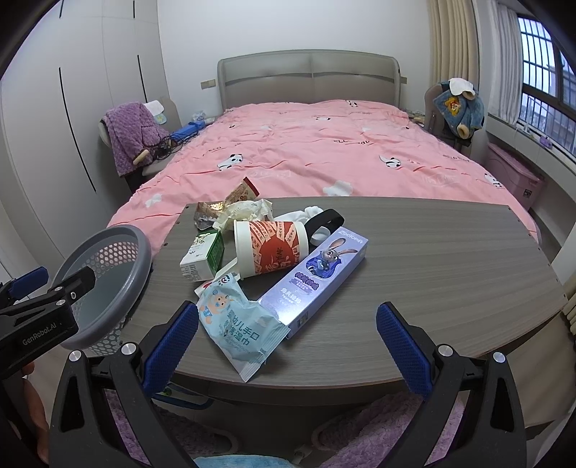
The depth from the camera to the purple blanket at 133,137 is 985 millimeters.
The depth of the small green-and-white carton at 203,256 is 246 millimeters.
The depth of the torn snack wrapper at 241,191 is 367 millimeters.
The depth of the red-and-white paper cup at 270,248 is 238 millimeters.
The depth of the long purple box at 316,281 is 226 millimeters.
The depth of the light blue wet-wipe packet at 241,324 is 184 millimeters.
